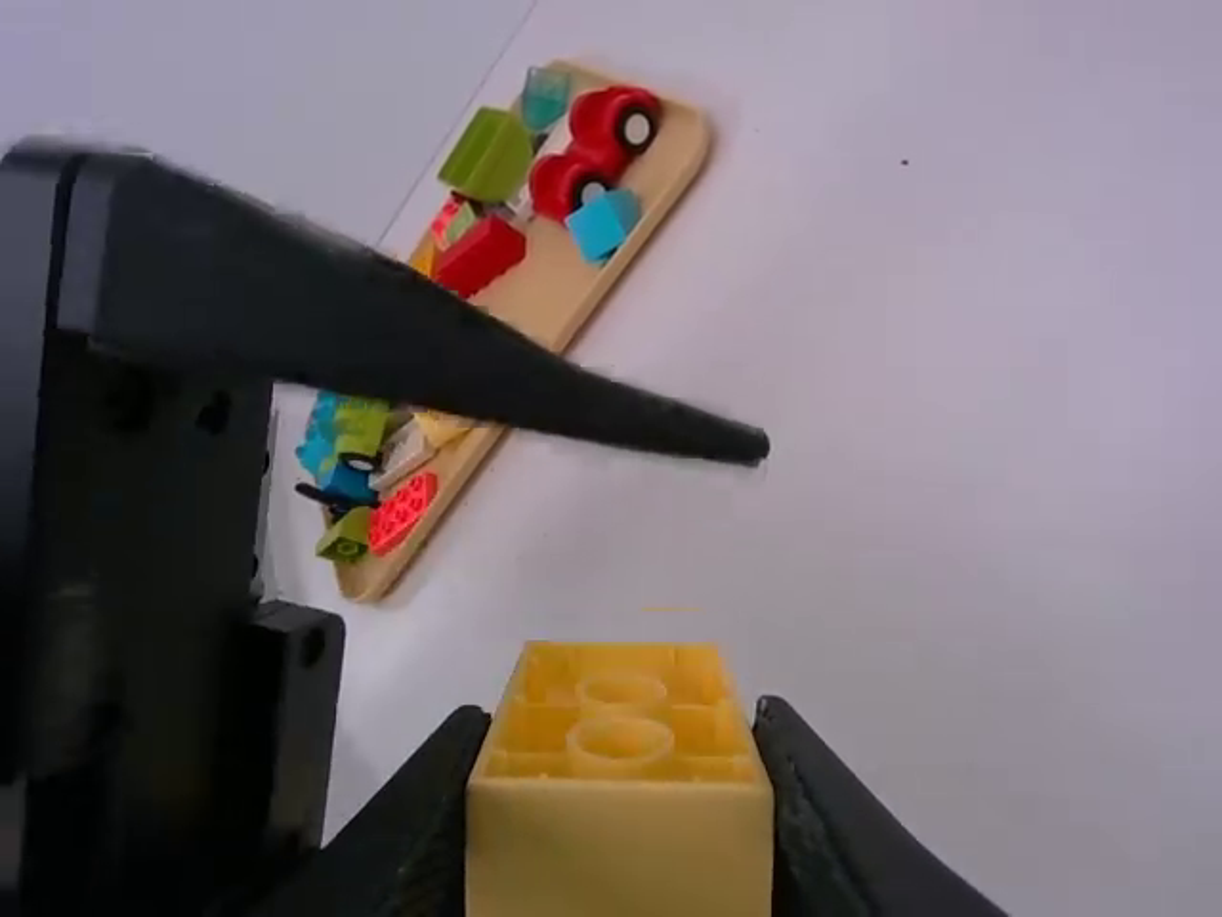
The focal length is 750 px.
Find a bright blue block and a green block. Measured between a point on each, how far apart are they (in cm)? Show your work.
Bright blue block: pixel (602, 224), depth ≈ 42.6 cm
Green block: pixel (489, 153), depth ≈ 51.4 cm
Offset across the image ≈ 11.1 cm
Depth offset = 51.4 - 42.6 = 8.8 cm
Total distance = √(offset across the image² + depth offset²) = √(11.1² + 8.8²) = 14.2 cm
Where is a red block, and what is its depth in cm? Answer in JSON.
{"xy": [478, 255], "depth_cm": 51.8}
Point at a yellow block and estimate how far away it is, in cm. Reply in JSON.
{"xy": [623, 833], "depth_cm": 7.4}
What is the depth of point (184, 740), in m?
0.113
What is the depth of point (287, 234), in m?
0.078
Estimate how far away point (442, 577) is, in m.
0.451
